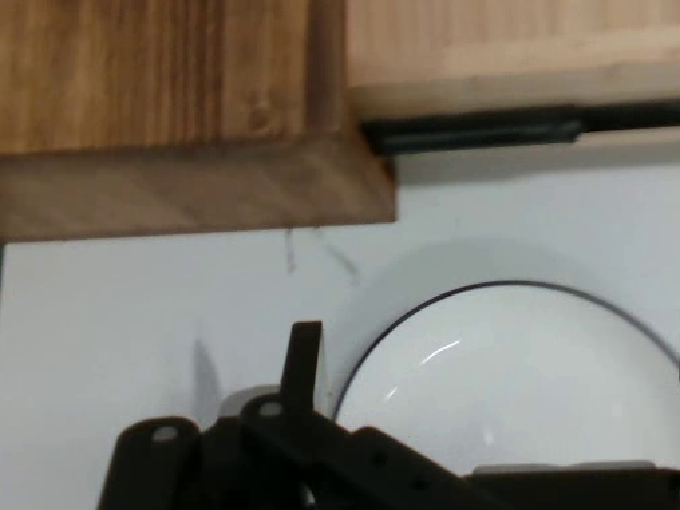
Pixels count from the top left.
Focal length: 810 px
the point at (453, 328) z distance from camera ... 40.8cm.
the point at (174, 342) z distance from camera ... 46.7cm.
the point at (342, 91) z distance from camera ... 32.5cm.
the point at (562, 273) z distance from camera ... 42.7cm.
